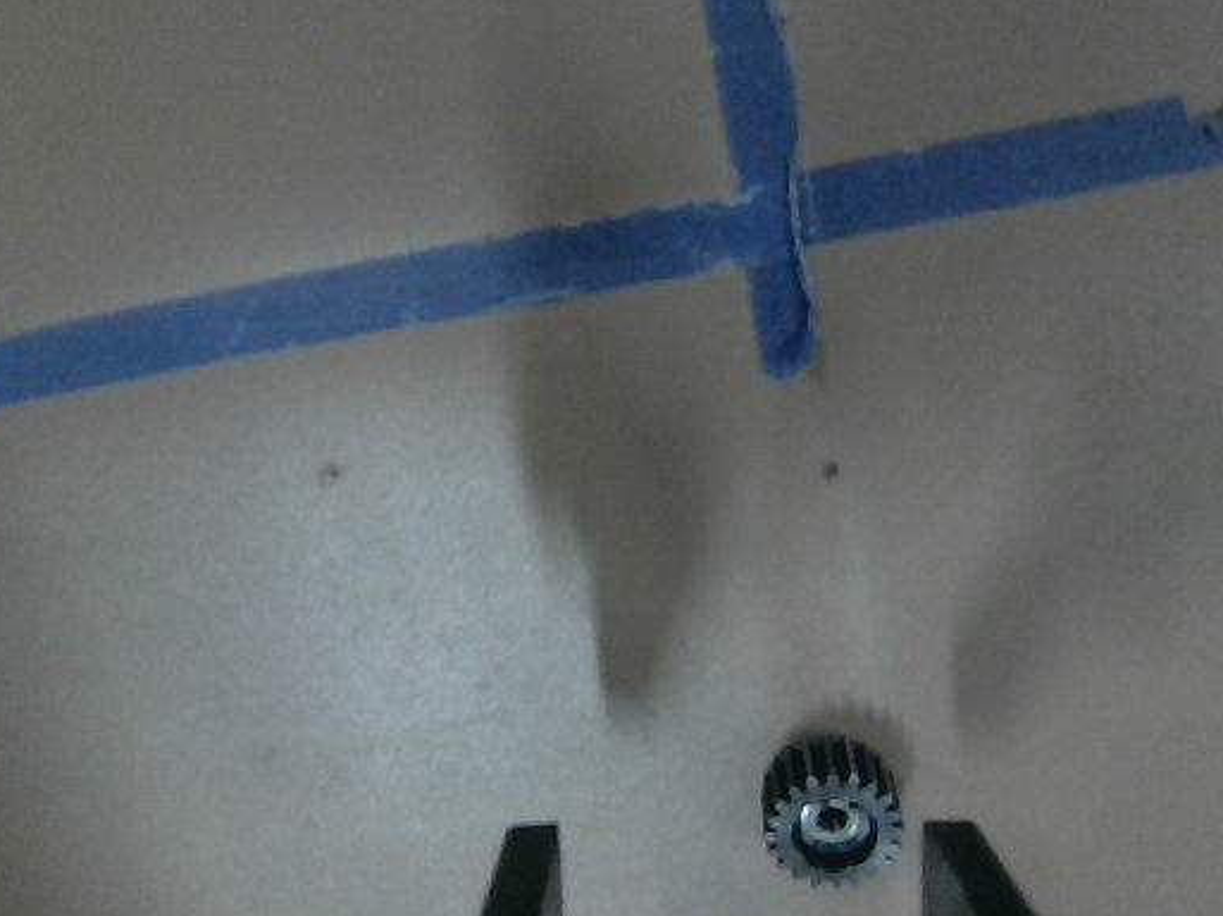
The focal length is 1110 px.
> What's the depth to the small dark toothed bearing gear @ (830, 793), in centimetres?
Seen from the camera, the small dark toothed bearing gear @ (830, 793) lies at a depth of 17.3 centimetres.
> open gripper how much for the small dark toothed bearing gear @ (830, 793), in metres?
To fit around the small dark toothed bearing gear @ (830, 793), the fingers should spread 0.021 metres.
